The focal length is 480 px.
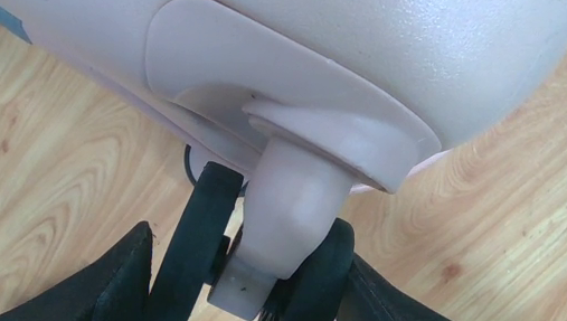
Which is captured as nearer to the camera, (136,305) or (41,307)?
(41,307)

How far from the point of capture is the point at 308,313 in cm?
12.2

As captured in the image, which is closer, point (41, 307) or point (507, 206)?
point (41, 307)

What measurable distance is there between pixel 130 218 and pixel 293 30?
12.19 inches

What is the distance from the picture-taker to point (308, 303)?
0.399ft

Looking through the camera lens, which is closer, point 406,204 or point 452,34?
point 452,34

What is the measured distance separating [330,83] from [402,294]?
0.158 feet

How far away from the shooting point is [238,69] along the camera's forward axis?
0.106 meters

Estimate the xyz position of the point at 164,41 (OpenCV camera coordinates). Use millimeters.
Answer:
(-26, -26, 106)

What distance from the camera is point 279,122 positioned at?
0.356 feet

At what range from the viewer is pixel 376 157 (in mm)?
108

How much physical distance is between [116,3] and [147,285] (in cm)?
7.1

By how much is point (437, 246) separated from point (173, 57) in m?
0.319

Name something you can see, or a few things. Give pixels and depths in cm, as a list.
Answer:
- black-and-pink twin caster wheel [300,304]: 12.2 cm

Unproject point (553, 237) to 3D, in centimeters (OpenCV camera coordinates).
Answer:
(20.7, 6.0, 37.8)

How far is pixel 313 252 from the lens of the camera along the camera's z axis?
0.124 metres

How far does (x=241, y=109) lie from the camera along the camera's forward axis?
0.116 m

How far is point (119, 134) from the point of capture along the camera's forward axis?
364mm
